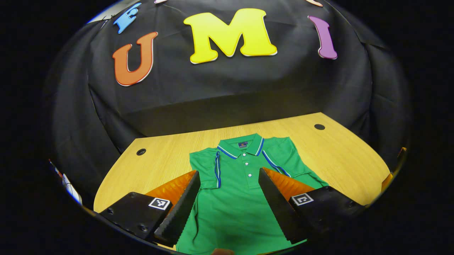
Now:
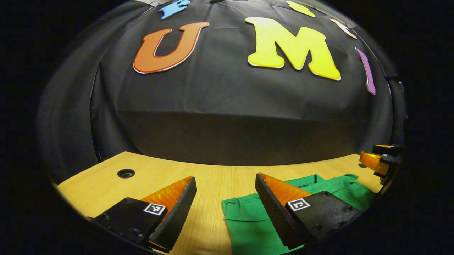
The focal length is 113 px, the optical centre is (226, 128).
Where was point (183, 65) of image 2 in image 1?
[150, 74]
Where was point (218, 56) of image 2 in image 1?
[170, 64]
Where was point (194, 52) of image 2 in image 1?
[154, 63]
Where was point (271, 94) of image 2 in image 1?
[210, 81]
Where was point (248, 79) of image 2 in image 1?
[192, 75]
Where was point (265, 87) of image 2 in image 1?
[204, 77]
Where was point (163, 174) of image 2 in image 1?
[161, 143]
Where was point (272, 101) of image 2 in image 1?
[211, 86]
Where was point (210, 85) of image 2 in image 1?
[170, 86]
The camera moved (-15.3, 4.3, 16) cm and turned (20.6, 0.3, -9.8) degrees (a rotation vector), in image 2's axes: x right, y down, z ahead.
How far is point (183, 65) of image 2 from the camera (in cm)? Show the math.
Same point in image 1: (150, 74)
Lens distortion: too large to triangulate
Estimated depth ≈ 25.0 cm
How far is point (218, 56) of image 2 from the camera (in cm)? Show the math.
Same point in image 1: (170, 64)
Lens distortion: too large to triangulate
Estimated depth ≈ 24.8 cm
